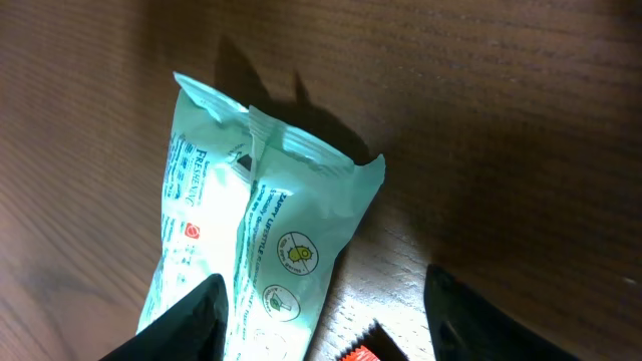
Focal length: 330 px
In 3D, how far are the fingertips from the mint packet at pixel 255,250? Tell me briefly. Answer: Approximately 2.3 cm.
